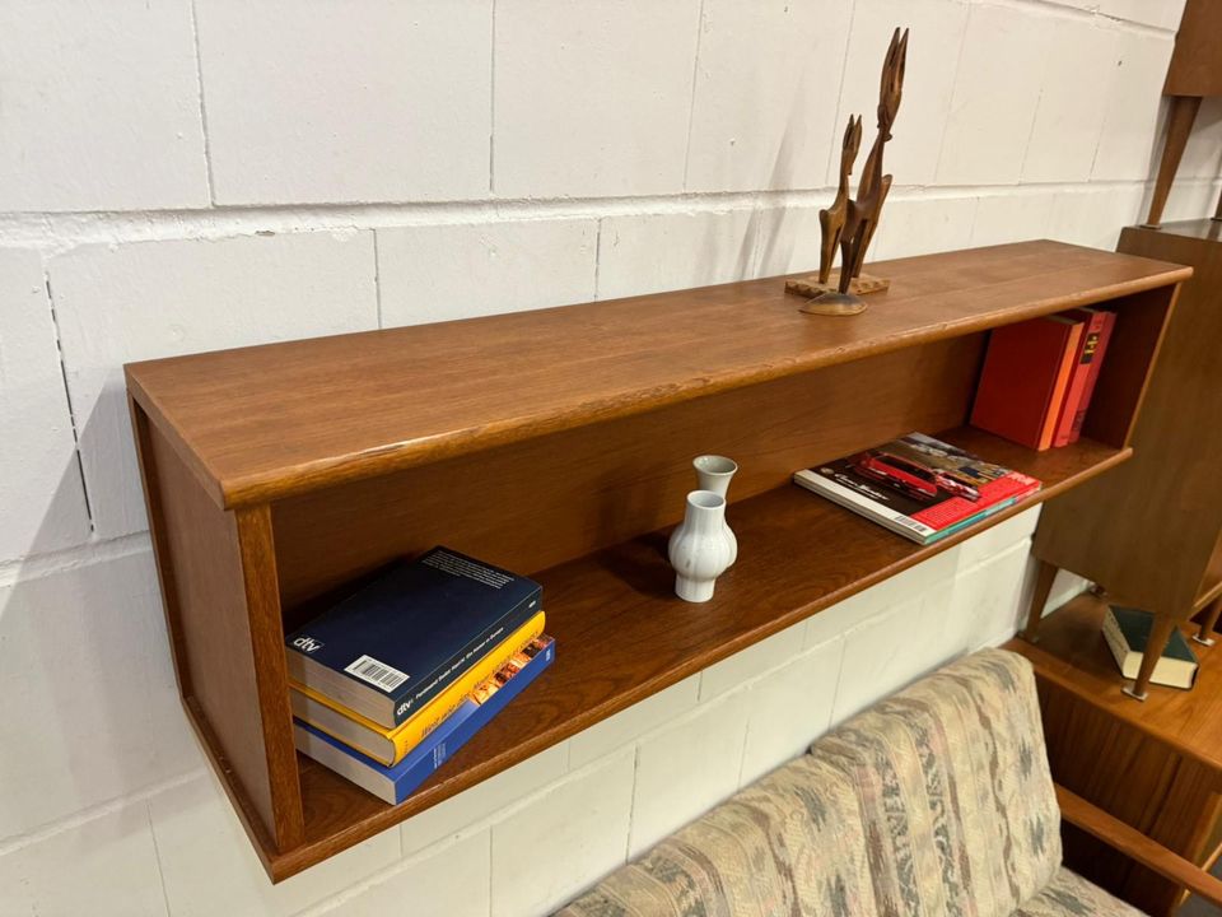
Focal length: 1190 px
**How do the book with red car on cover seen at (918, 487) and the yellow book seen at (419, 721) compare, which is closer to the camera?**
The yellow book.

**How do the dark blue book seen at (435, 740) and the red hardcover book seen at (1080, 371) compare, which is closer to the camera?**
The dark blue book.

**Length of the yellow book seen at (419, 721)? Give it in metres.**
0.177 m.

